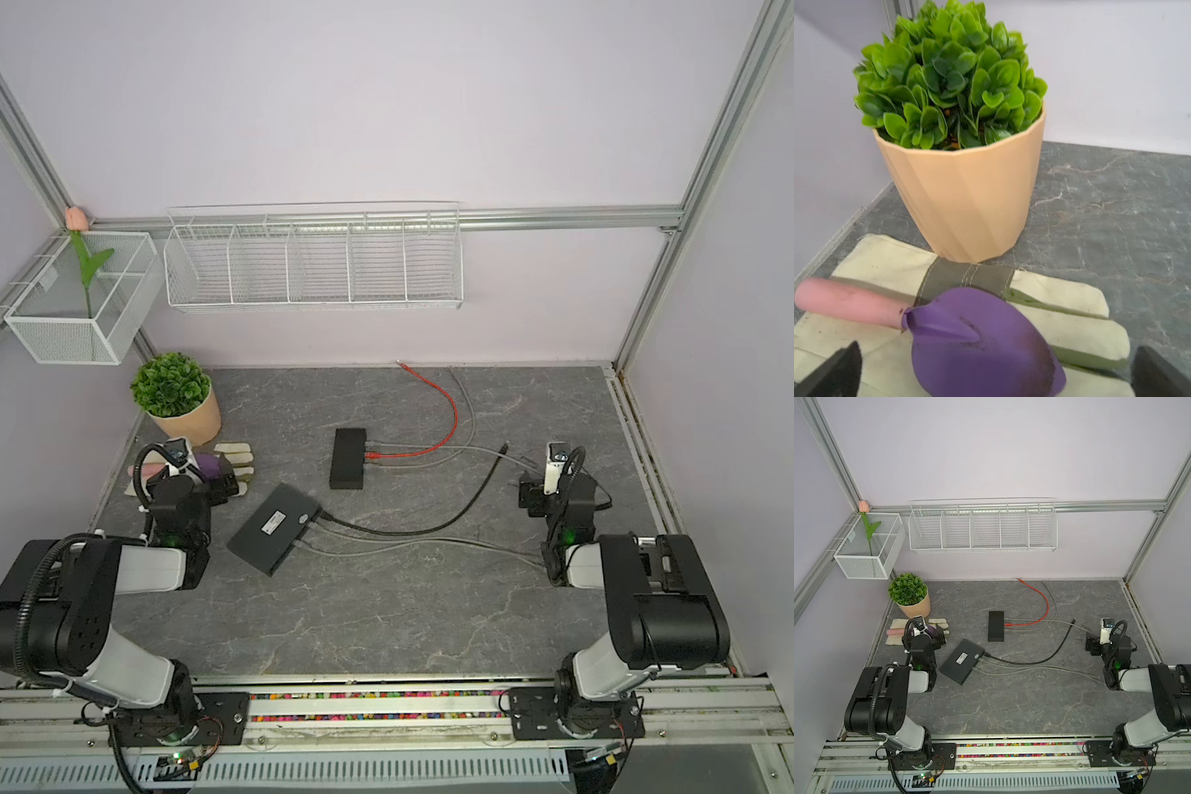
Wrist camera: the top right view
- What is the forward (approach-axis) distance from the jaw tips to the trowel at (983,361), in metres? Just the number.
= 0.054
